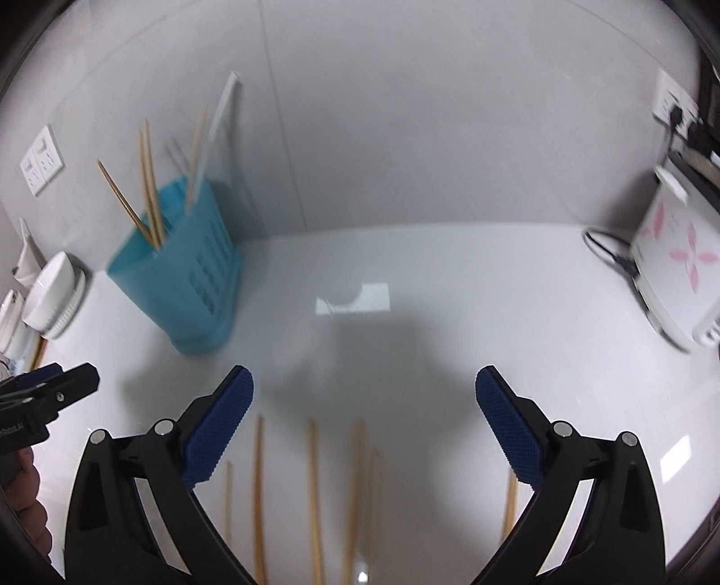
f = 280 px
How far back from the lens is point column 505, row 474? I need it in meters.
0.17 m
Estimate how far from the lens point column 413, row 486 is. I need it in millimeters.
172 mm
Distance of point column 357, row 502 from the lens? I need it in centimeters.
17 cm
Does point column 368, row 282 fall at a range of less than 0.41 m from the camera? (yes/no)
yes
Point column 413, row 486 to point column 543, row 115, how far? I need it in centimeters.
39 cm
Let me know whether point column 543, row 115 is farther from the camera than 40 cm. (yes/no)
no
